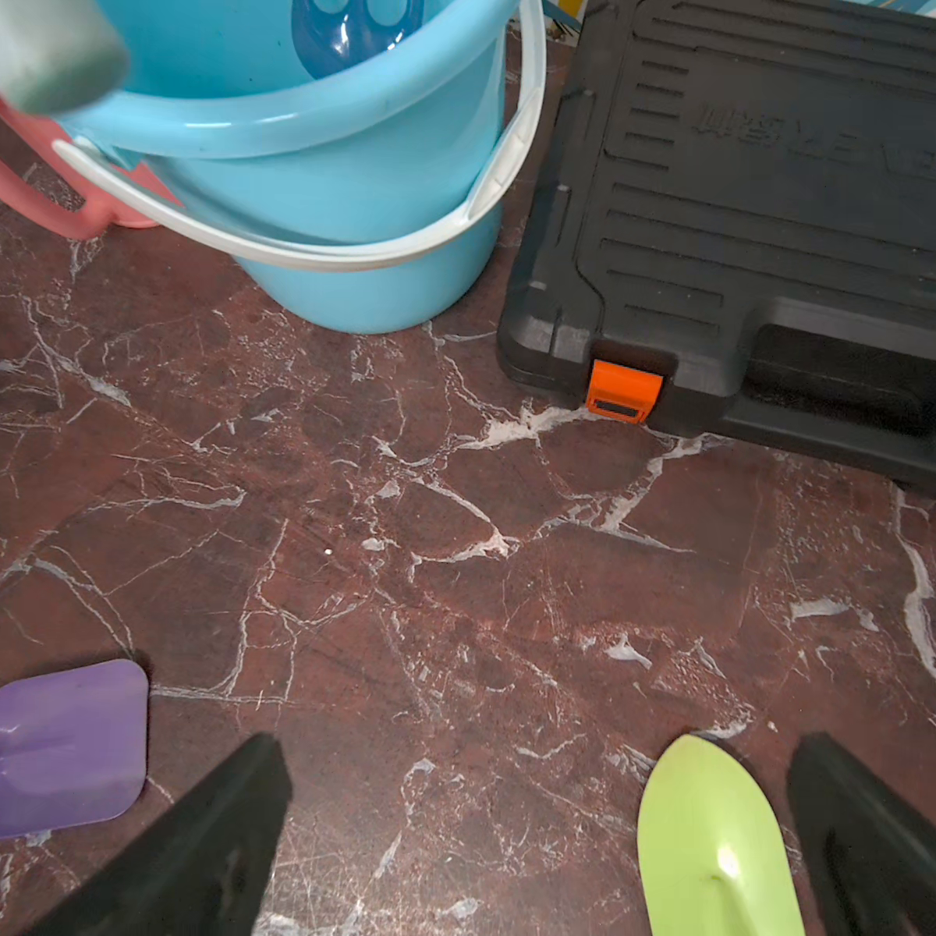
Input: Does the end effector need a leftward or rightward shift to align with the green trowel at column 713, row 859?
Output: right
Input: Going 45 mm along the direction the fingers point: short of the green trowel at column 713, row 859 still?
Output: yes
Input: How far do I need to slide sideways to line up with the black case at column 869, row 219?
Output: 177 mm to the right
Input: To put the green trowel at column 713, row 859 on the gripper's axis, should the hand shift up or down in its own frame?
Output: down
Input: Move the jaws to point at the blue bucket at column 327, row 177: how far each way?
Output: 82 mm to the left; 89 mm up
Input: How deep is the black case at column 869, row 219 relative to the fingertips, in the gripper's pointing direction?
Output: 245 mm
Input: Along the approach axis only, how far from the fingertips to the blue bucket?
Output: 164 mm
